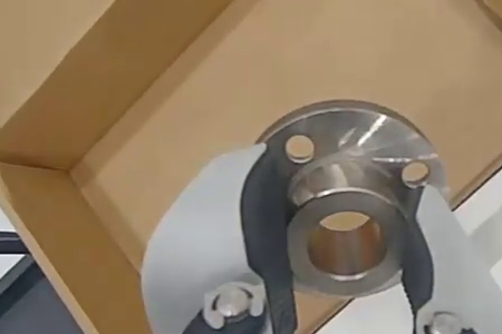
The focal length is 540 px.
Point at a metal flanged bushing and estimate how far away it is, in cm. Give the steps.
Pixel: (354, 159)
Endpoints: (339, 102), (383, 288)
Apparent size = sqrt((383 - 339)^2 + (288 - 102)^2) = 191 px
True size: about 4.9 cm
Distance = focal length * true size / apparent size = 540 * 4.9 / 191 = 13.9 cm
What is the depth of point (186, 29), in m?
0.358
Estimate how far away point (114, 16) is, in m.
0.318
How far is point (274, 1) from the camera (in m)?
0.354
